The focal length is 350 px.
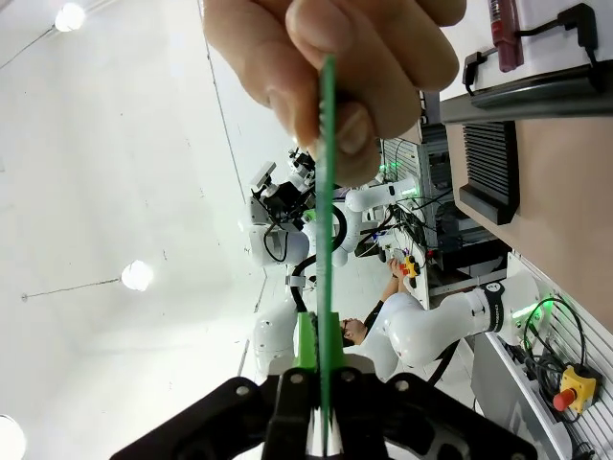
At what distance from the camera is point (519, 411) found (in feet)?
2.436

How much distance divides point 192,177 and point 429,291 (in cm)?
358.2

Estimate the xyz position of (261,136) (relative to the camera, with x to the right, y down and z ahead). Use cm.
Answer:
(-60.9, -129.6, 434.8)

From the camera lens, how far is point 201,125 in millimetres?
4206

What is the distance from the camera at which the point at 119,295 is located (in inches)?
185.70

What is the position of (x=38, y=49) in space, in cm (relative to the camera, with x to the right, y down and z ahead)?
(-369.2, -256.3, 316.4)

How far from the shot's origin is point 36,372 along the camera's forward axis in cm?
292.2

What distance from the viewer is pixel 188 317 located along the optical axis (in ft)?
14.190

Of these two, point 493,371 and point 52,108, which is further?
point 52,108

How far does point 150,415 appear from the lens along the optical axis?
8.872 feet

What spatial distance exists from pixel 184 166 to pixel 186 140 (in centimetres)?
35.6

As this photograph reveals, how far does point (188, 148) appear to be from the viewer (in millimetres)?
4309

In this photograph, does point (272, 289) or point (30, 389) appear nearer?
point (30, 389)

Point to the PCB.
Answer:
[326,231]

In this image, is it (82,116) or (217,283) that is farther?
(217,283)

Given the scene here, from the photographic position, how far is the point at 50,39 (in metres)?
3.334

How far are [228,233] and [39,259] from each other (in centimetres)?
266.7

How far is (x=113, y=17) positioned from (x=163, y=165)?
2.249 metres
